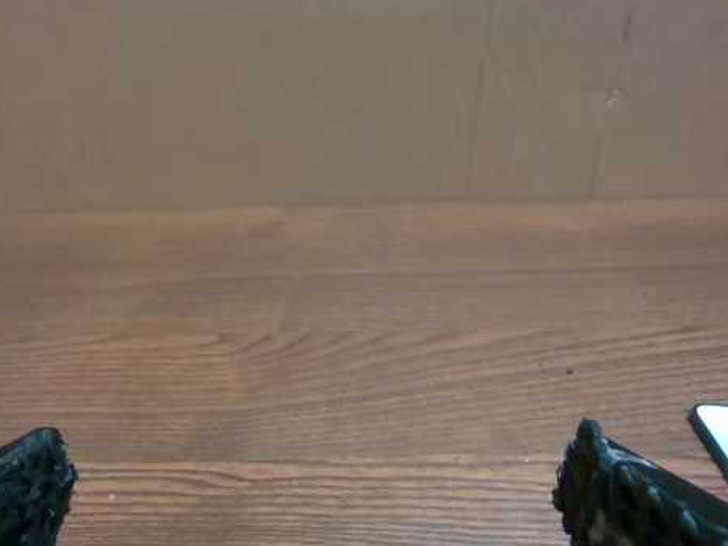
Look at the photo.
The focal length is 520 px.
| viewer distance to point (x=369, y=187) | 60.7 centimeters |
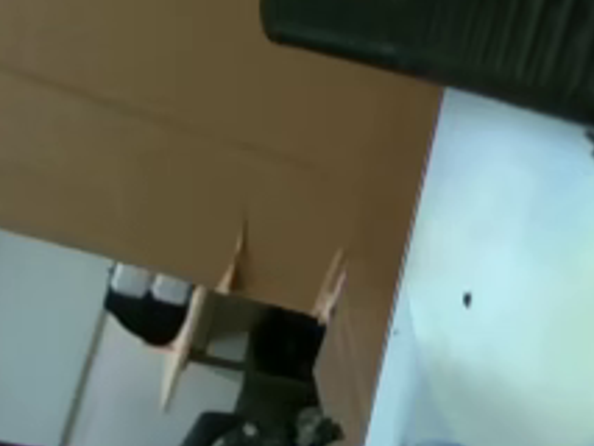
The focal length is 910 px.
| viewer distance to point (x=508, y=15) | 6.0 centimeters |
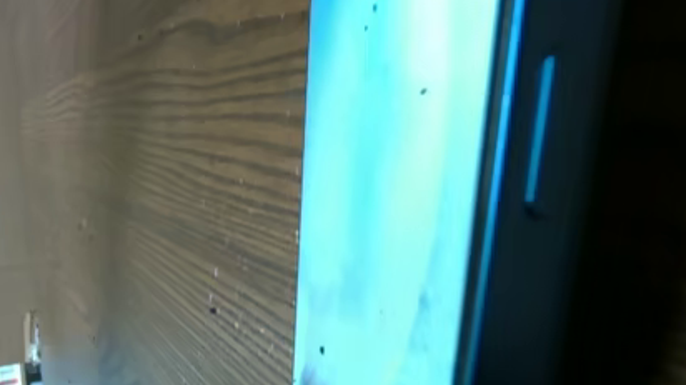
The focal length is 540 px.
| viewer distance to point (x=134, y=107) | 23.4 centimeters |
